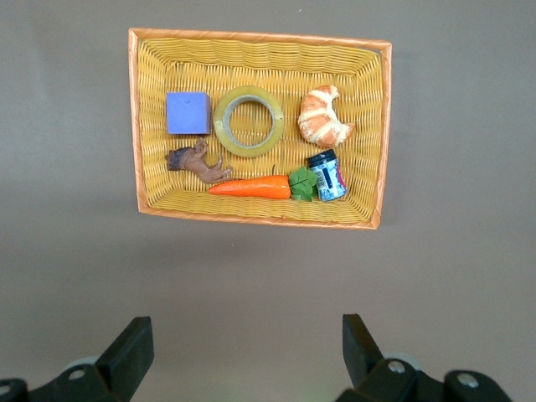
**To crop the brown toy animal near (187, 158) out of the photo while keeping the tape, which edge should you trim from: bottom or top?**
bottom

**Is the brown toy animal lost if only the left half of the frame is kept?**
no

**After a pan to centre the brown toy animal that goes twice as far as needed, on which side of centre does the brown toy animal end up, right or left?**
right

